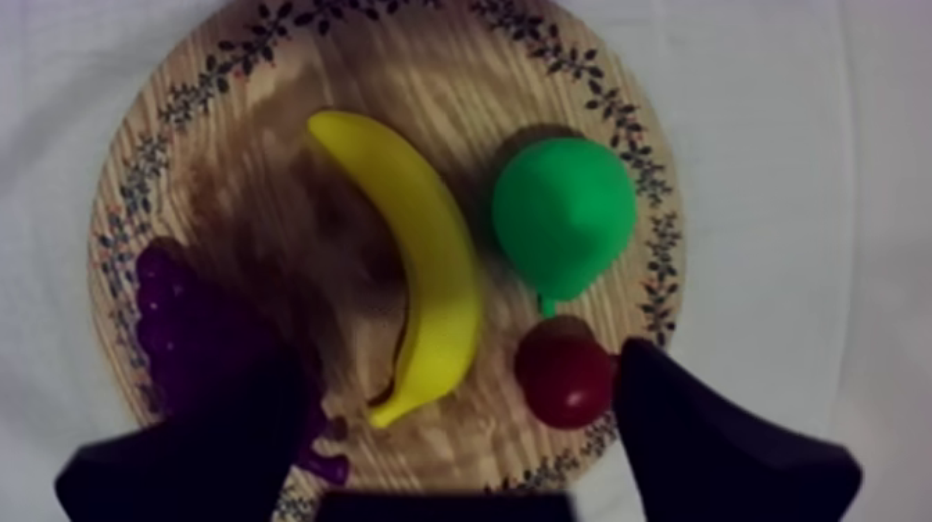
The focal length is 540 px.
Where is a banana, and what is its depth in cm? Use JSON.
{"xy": [380, 160], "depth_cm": 21.6}
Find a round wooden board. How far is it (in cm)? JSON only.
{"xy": [487, 75], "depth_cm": 24.5}
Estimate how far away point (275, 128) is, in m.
0.22
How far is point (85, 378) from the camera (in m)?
0.21
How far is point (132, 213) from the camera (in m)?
0.20
